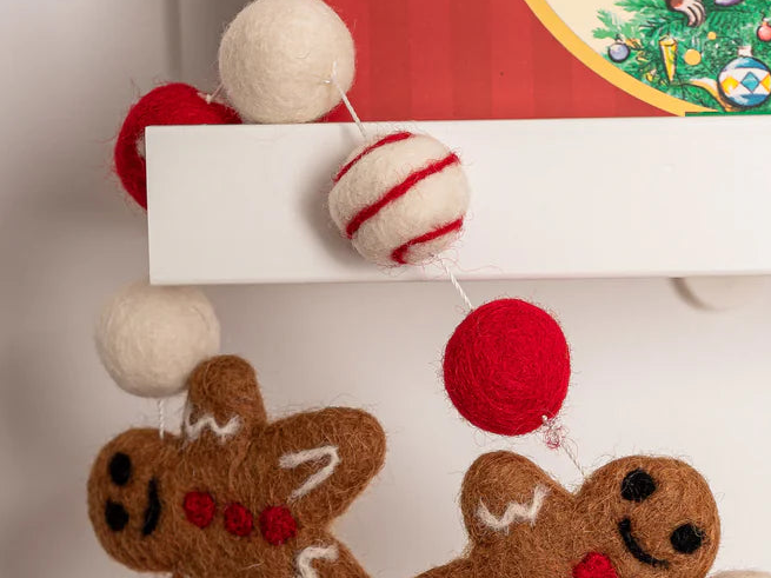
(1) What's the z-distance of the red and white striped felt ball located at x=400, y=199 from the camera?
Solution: ~0.330 m.
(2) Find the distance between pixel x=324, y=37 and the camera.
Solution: ~0.343 m.
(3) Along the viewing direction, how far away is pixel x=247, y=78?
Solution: ~0.346 m.
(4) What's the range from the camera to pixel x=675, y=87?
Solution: ~0.359 m.
